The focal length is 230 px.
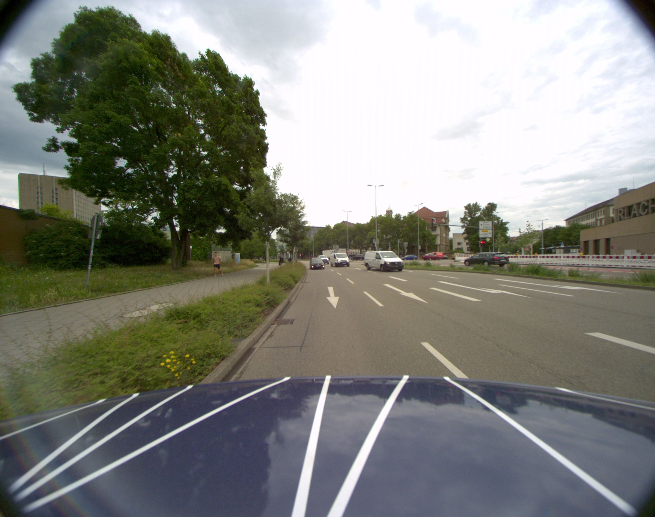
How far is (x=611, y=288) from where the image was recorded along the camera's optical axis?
28.1 feet

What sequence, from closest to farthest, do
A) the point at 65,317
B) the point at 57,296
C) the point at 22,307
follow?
the point at 65,317 → the point at 22,307 → the point at 57,296

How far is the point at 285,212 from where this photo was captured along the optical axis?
27.8 ft

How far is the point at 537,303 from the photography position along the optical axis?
7.08 meters

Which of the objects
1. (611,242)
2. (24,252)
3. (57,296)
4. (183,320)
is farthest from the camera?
(611,242)

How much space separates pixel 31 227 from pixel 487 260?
3805 centimetres

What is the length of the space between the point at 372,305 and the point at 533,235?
3659 cm

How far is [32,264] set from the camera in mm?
17093

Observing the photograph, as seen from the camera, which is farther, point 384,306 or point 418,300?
point 418,300

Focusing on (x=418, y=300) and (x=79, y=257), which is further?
(x=79, y=257)

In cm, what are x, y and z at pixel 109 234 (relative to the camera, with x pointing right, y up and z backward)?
(-2178, 260, -2284)

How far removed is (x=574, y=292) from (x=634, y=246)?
27.2 m

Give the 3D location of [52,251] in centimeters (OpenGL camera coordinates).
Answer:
(-2065, 74, -1721)

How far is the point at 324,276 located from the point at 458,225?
2404 centimetres

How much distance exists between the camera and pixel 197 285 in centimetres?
1264

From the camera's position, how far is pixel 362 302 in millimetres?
8271

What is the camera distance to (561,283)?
407 inches

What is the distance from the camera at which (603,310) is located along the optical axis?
6.02 m

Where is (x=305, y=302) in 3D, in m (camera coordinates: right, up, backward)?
(-0.89, -1.54, -8.63)

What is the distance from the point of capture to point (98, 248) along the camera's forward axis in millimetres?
21770

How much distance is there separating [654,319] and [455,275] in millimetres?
10568

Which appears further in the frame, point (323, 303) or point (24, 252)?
point (24, 252)

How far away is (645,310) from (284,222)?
33.9 feet
